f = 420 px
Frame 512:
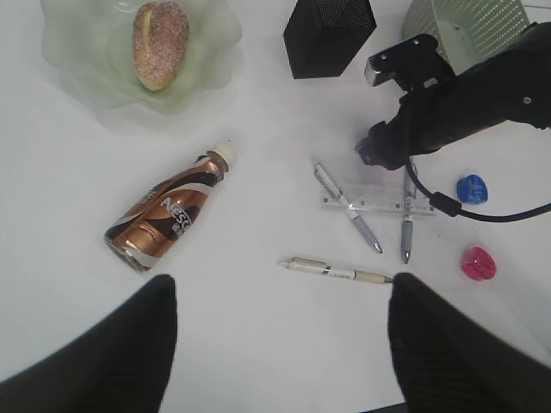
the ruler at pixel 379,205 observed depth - 55 cm.
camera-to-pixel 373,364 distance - 49 cm.
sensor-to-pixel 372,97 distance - 60 cm.
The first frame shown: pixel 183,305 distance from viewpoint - 46 cm.
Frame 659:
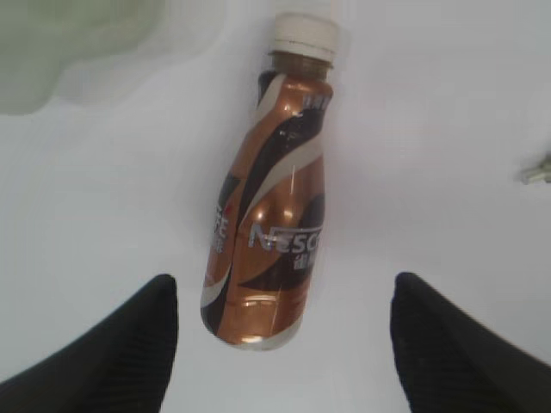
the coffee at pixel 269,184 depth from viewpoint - 20 cm.
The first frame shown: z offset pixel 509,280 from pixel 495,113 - 23 cm.
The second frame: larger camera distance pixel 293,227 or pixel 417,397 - Pixel 293,227.
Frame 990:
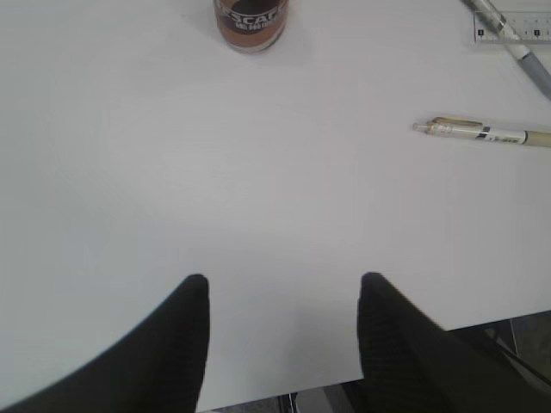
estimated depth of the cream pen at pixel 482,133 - 36 cm.
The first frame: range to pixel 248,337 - 47 cm.
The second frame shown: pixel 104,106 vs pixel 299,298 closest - Pixel 299,298.
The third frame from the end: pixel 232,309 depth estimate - 47 cm.
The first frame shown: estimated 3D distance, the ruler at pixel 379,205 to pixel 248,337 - 23 cm.
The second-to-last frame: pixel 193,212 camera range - 26 cm.
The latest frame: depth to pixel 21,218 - 35 cm.
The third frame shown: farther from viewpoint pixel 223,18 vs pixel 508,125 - Pixel 508,125.
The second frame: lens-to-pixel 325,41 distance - 20 cm.
